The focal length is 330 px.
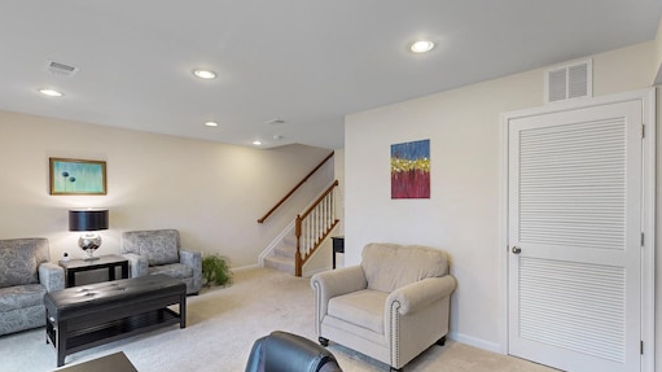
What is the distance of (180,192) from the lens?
537cm

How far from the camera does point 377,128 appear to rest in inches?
147

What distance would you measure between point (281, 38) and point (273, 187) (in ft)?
15.4

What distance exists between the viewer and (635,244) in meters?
2.23

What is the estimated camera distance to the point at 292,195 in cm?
702

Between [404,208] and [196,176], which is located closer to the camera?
[404,208]

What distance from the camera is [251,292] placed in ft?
15.5

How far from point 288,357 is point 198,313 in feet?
10.7

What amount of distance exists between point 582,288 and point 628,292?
0.87ft

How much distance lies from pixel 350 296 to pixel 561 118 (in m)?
2.29

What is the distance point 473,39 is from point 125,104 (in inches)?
137

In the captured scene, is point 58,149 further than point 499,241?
Yes

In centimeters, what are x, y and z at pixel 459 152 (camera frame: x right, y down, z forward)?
(121, -31, 309)

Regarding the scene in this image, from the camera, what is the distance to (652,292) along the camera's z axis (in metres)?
2.15

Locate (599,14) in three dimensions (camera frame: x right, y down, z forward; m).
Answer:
(1.54, -0.98, 1.91)

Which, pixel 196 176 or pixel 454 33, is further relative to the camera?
pixel 196 176

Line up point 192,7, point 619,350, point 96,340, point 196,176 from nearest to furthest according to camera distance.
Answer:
point 192,7
point 619,350
point 96,340
point 196,176

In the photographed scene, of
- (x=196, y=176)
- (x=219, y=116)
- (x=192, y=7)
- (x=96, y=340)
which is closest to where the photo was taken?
(x=192, y=7)

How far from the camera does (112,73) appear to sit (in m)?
2.77

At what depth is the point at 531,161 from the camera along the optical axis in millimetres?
2696

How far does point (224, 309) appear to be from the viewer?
13.2 ft

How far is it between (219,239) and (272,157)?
6.31 feet

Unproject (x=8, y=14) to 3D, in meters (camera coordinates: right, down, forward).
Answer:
(-1.84, -0.97, 1.94)
